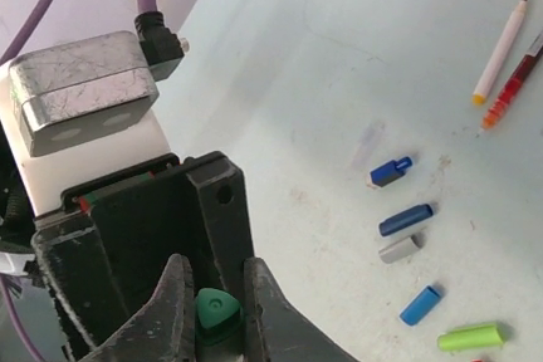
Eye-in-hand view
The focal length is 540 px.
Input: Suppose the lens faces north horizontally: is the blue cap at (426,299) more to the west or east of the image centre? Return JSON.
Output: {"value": "east"}
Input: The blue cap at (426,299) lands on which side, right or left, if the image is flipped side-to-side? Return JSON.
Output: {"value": "left"}
